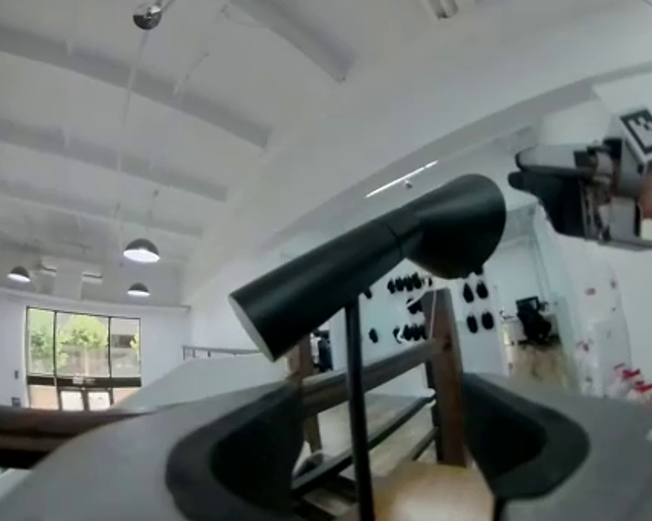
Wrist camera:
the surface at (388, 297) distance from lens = 3.59m.
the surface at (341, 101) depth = 2.09m.
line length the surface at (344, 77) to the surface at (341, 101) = 0.37m.
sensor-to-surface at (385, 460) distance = 1.49m.
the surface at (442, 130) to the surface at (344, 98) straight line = 1.31m.
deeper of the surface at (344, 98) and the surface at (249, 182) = The surface at (249, 182).
